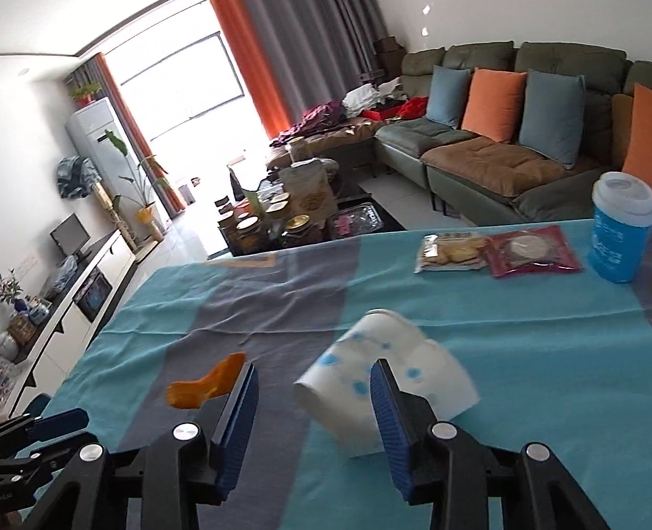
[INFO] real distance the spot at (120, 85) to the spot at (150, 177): 1.4 meters.
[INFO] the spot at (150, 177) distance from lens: 3.2 meters.
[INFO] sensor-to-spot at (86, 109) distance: 2.5 meters.
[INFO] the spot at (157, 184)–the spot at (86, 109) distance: 1.3 meters.
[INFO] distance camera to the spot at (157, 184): 3.3 meters.
